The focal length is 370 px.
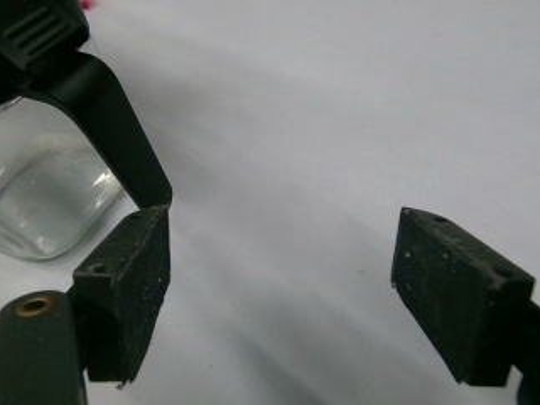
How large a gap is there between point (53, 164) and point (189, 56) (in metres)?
0.110

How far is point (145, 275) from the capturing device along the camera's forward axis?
0.078 meters

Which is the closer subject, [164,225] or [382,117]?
[164,225]

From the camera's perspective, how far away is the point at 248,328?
4.95 inches

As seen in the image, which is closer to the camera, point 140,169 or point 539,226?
point 140,169

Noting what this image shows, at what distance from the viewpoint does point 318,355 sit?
0.393 ft

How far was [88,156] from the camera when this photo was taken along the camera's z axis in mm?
178

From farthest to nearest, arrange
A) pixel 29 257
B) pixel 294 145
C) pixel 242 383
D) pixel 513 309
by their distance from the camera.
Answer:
1. pixel 294 145
2. pixel 29 257
3. pixel 242 383
4. pixel 513 309

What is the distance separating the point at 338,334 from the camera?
12.3cm

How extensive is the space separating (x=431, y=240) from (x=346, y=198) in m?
0.076

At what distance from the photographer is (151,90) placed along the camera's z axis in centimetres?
21.3

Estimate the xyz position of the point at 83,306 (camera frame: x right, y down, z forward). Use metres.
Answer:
(-0.033, 0.019, 0.063)

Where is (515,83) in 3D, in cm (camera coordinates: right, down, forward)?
(12.7, -6.2, 19.8)

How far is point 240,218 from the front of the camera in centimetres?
15.4

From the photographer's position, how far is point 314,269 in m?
0.138

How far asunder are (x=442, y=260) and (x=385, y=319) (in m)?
0.055

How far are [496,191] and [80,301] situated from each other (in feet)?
0.522
